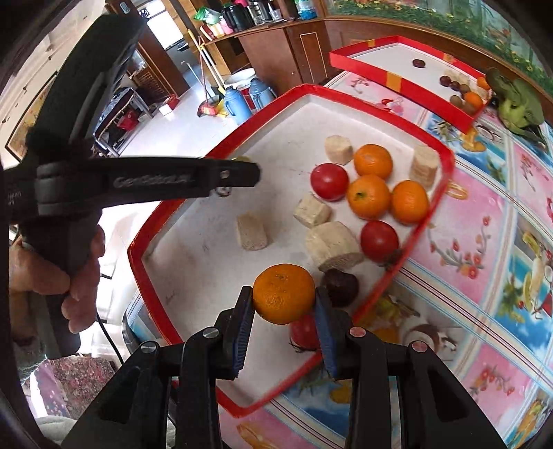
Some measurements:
Prompt: Were the orange @ (285, 289) and the red tomato @ (379, 237) swapped, would the camera then see the orange @ (285, 289) to the right or left of the red tomato @ (379, 237)?
Response: Right

Prompt: Which of the two gets the smaller horizontal pixel coordinate, the orange @ (285, 289) or the red tomato @ (379, 237)?
Response: The orange

